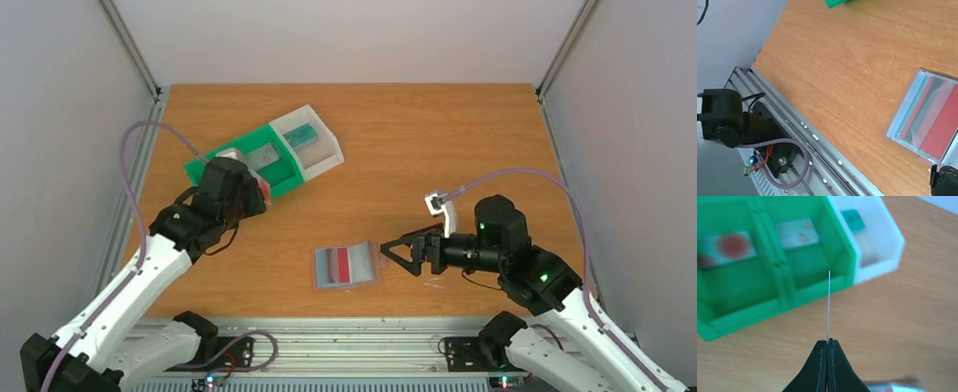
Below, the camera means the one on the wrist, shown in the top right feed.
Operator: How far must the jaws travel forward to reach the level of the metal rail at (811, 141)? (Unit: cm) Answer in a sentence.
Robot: To be level with the metal rail at (811, 141), the gripper must still advance 30.7 cm.
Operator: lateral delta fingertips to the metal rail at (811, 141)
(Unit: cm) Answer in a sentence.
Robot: The arm's lateral step to align the jaws with the metal rail at (811, 141) is 1.2 cm right.
